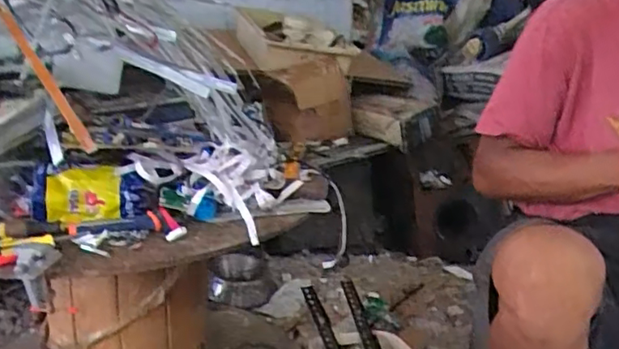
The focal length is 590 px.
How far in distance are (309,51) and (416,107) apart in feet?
1.209

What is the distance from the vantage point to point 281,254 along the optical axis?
1.773 meters

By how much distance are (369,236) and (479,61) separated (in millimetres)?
734

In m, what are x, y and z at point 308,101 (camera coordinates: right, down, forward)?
(-0.004, -0.213, 1.708)

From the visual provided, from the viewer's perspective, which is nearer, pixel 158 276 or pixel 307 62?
pixel 158 276

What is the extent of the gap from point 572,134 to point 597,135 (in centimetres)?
4.0

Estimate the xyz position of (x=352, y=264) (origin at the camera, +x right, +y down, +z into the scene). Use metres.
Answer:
(0.129, 0.272, 1.785)

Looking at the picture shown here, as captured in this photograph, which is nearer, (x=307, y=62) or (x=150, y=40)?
(x=150, y=40)

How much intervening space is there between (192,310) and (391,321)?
1.938 feet

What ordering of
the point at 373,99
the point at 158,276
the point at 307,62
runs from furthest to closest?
1. the point at 373,99
2. the point at 307,62
3. the point at 158,276

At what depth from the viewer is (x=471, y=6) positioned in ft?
7.964

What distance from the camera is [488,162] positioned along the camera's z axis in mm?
989

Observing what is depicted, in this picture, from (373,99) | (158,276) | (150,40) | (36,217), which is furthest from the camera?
(373,99)

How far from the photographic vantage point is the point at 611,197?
929 millimetres

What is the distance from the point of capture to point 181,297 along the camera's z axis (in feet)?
3.404

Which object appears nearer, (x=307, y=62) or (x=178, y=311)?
(x=178, y=311)

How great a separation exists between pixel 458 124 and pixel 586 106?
0.817m

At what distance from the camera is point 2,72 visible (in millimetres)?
859

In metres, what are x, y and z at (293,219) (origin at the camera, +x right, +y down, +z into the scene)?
(-0.024, 0.069, 0.907)

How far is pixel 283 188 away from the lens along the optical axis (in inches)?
37.26

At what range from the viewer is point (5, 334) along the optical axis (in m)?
1.427

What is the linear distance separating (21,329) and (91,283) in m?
0.630

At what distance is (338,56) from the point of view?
171.7 centimetres
